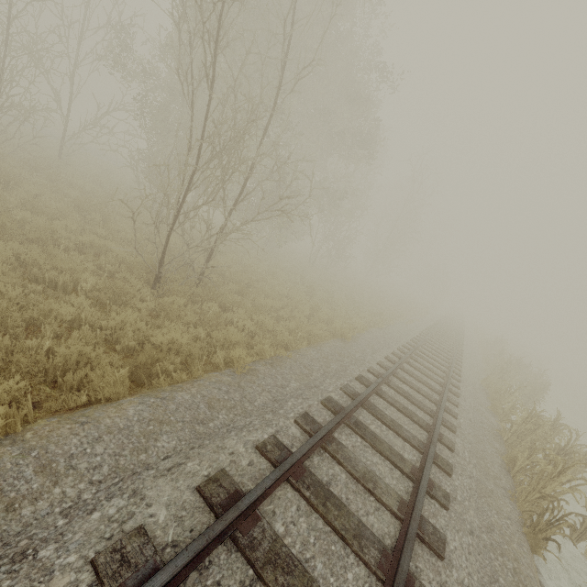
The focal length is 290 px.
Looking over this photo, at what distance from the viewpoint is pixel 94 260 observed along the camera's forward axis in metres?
8.34

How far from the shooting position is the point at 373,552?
3.27m

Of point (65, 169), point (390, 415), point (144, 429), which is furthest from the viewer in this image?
point (65, 169)

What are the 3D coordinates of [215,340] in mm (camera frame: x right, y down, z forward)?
(-1753, 1068, 6637)

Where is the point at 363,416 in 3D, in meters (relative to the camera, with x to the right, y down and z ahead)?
(1.41, 2.47, 5.88)

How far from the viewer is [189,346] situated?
5.91 meters

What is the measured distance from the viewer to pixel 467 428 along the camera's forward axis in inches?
307

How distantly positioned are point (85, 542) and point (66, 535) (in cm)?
17

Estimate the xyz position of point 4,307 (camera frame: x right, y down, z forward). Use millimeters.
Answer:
(-4402, 216, 4465)

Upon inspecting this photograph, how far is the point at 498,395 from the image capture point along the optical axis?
12102 mm

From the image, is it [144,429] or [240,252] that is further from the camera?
[240,252]

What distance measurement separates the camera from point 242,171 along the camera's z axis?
6809mm

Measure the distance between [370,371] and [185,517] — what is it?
6.19m

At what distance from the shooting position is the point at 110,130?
1560 centimetres

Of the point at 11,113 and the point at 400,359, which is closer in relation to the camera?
the point at 400,359

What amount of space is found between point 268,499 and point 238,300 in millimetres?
6756

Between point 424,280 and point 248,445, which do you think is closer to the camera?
point 248,445

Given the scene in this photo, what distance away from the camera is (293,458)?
3742 mm

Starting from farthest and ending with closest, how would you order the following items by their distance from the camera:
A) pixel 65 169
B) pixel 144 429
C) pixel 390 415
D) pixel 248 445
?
pixel 65 169
pixel 390 415
pixel 248 445
pixel 144 429

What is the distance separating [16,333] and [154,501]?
3.73m

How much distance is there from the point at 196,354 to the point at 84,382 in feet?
6.36

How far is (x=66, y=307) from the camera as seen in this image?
5262 mm
